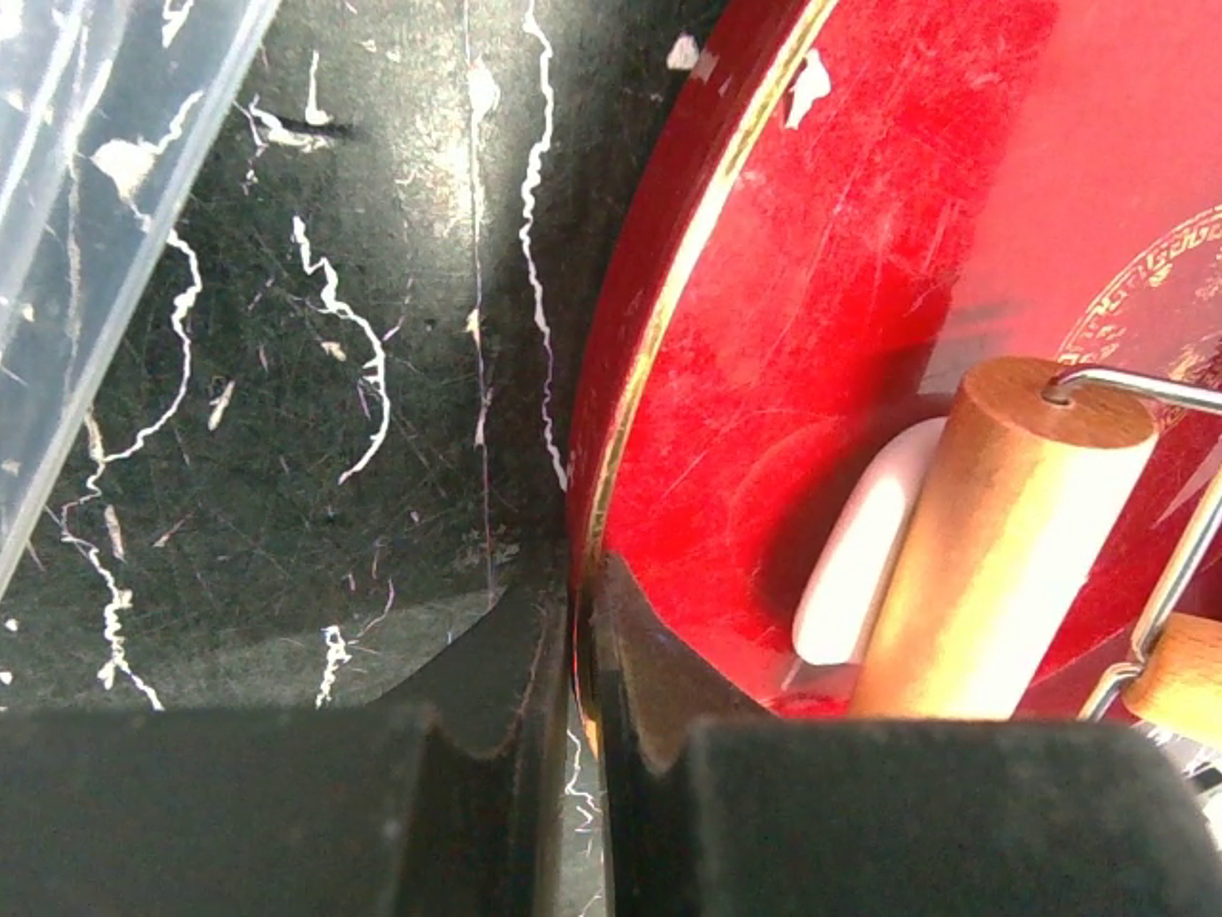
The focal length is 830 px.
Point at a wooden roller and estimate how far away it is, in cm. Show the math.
Position in the image: (1037, 459)
Opposite edges: (912, 522), (1079, 586)
Span in the image = sqrt((1079 - 912)^2 + (586 - 522)^2) = 179 px
Physical span ≈ 3.0 cm
Depth = focal length * physical span / span in the image = 830 * 3.0 / 179 = 13.9 cm
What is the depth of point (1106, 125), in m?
0.136
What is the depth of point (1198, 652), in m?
0.155
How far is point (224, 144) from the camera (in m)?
0.089
